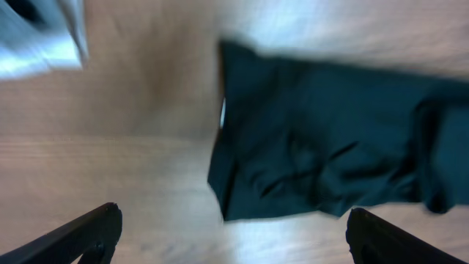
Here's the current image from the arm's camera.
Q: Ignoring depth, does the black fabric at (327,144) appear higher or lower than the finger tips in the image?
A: The black fabric at (327,144) is higher in the image.
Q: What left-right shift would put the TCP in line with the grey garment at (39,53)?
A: I'd say 18.4 centimetres left.
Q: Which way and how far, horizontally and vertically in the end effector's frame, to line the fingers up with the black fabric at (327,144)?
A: The gripper should go 11.0 centimetres right and 6.3 centimetres down.
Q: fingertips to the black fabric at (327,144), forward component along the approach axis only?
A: Roughly 17.5 centimetres.
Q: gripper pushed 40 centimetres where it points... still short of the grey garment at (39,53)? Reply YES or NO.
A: NO.
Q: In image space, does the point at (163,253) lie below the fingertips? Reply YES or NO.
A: YES.
